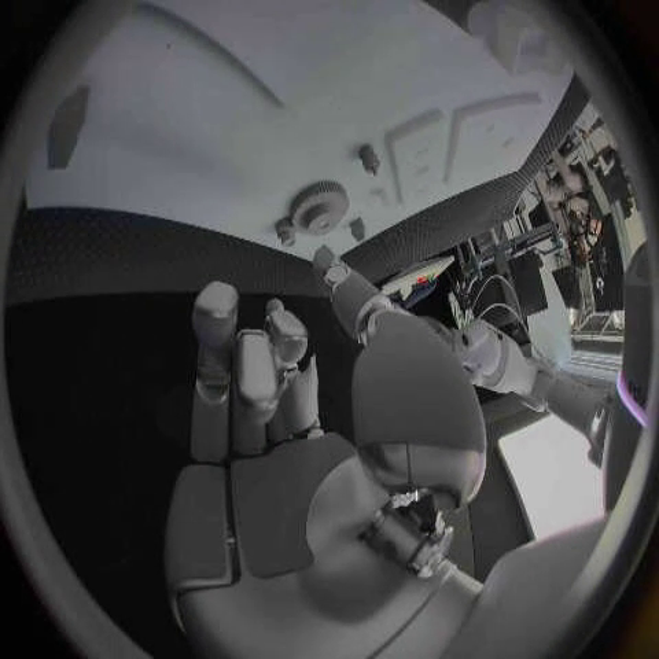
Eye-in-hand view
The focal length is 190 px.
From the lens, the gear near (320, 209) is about 158 millimetres away.
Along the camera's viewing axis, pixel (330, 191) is 147 millimetres out.
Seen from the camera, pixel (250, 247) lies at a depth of 208 millimetres.
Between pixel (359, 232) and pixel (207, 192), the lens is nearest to pixel (207, 192).
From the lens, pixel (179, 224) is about 121 millimetres away.
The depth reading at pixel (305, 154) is 114 millimetres.
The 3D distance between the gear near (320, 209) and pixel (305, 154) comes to 48 millimetres.
